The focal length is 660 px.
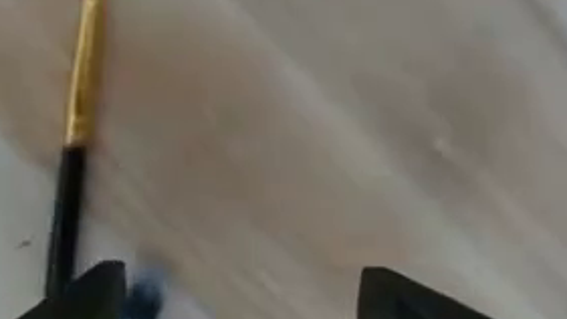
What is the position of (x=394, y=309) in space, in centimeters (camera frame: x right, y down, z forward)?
(1.5, 2.1, 9.4)

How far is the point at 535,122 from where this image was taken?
0.403 ft

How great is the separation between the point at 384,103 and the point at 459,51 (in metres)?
0.015

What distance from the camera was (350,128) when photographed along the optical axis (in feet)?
0.389

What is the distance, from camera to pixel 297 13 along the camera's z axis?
112 mm

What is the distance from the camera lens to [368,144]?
12.0cm

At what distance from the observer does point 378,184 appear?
122 millimetres

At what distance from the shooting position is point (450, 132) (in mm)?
121

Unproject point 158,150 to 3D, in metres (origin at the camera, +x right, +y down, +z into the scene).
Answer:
(-0.022, -0.002, 0.115)

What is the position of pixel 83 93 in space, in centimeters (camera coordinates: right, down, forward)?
(-3.4, -1.1, 10.9)

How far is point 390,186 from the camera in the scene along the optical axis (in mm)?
122

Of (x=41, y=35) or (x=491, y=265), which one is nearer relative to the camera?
(x=41, y=35)

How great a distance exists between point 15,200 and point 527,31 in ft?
0.307

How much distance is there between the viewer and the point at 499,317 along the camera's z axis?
5.19 inches

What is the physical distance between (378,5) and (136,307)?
0.069 meters

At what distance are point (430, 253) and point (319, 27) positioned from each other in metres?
0.047

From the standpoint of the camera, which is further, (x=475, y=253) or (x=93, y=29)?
(x=475, y=253)

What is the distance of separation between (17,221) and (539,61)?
3.77 inches

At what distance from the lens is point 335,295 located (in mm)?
126

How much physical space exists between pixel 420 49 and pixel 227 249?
1.91 inches
